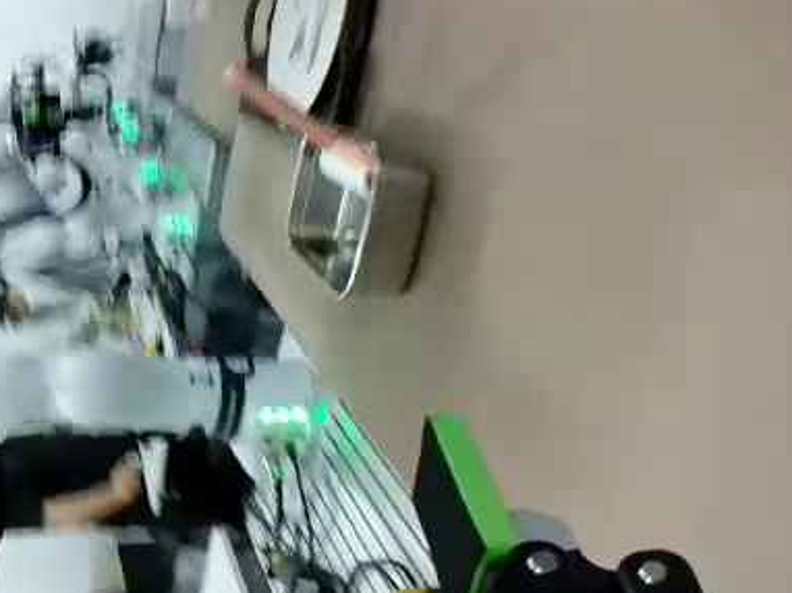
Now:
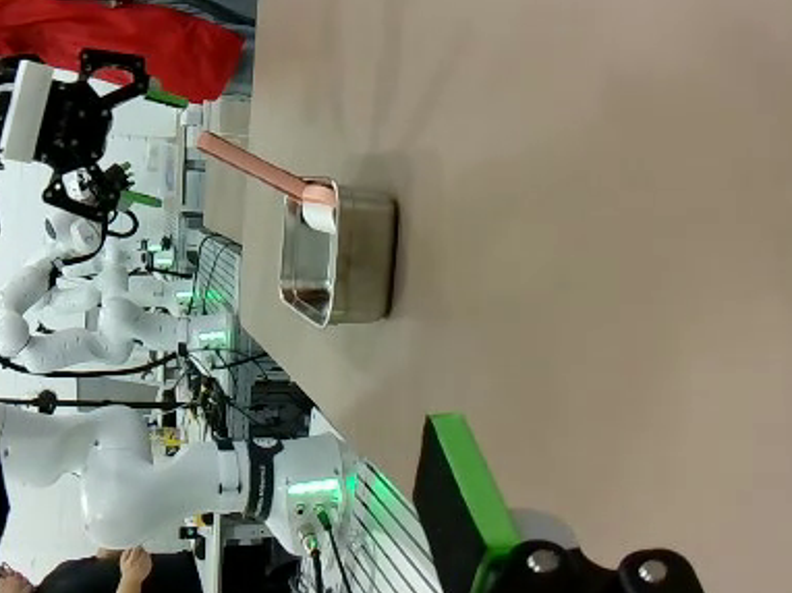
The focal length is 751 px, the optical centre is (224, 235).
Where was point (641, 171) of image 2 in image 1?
[743, 252]
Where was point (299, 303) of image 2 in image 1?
[307, 254]
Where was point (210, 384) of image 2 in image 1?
[172, 278]
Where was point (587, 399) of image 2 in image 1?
[634, 459]
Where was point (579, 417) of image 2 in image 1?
[621, 474]
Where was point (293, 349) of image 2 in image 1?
[284, 284]
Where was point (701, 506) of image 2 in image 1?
out of view
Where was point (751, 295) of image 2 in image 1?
out of view
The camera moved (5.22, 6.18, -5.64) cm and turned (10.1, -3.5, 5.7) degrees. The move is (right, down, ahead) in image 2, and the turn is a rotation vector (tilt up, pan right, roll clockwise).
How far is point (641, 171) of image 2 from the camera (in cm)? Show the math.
In image 1: (743, 252)
Lens distortion: too large to triangulate
Depth by eye ≈ 31.8 cm
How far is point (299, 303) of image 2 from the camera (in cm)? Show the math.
In image 1: (307, 254)
Lens distortion: small
Without the rotation = (307, 254) rotated by (-10.1, 3.5, -5.7) degrees = (364, 378)
Parallax in y = 378 - 303 = 75 px
Pixels from centre = 378 - 235 = 143 px
Depth = (focal length * move down - pixels from centre * move ahead) / parallax = (751 * 6.18 - 143 * (-5.64)) / 75 = (4641.18 - (-806.52)) / 75 = 5447.7 / 75 = 72.6 cm
